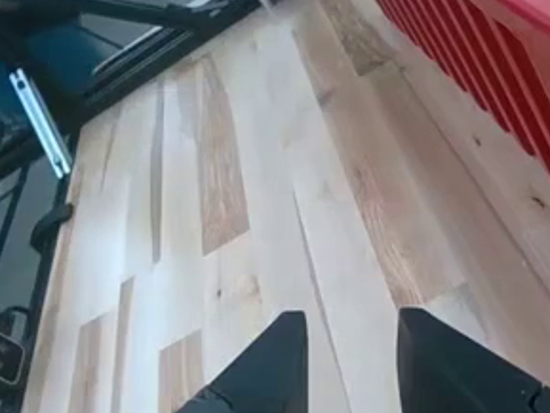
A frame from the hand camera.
Looking at this photo, what's the depth of point [214, 393]? In mm, please. No need to be exact. Tell me briefly. 74mm from the camera.
How much deeper does point [37, 46] sit in the image than point [465, 408]? In mm, please. No need to be exact. Answer in a sentence. It's 843mm deeper.
Of point [238, 86] and point [413, 385], which has the smaller depth? Tell me briefly. Should be point [413, 385].
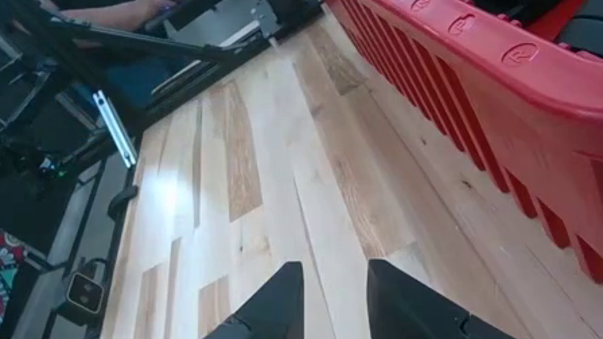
Looking at this photo, what's the depth of point [592, 121]? In mm, please. No need to be exact. Tell me briefly. 111mm from the camera.
Of point [113, 55] and point [501, 236], which has the smaller depth? Tell me briefly. Should be point [501, 236].
